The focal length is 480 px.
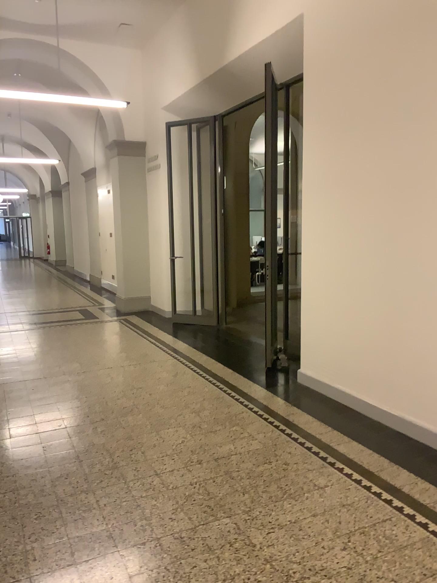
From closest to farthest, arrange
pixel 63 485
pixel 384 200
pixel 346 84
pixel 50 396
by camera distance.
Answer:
pixel 63 485
pixel 384 200
pixel 346 84
pixel 50 396

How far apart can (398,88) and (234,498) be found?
2.90m

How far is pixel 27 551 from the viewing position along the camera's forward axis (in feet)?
7.56

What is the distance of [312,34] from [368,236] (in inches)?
74.3

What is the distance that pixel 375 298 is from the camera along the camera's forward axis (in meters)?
3.76

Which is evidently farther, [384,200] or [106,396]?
[106,396]

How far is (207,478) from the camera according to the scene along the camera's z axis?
2936mm

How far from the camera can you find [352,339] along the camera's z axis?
403 centimetres

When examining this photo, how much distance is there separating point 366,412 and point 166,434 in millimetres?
1601

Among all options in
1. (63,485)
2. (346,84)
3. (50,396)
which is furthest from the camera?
(50,396)

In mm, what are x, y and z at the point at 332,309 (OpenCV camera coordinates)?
(1006, 216, 4238)

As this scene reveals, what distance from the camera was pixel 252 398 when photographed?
14.1ft

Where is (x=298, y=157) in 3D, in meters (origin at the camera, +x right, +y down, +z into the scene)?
(0.76, -1.21, 4.57)

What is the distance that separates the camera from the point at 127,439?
3.47 metres

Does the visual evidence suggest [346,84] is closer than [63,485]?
No

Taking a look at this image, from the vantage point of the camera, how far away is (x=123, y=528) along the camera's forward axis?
2463 mm

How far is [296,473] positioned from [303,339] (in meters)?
1.81

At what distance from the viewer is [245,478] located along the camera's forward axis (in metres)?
2.93

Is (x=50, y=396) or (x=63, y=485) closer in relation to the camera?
(x=63, y=485)

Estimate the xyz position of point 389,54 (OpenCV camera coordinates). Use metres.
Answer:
(1.22, -1.64, 3.44)

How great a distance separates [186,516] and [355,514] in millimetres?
887

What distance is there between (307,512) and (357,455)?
30.2 inches

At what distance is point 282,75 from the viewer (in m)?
4.62
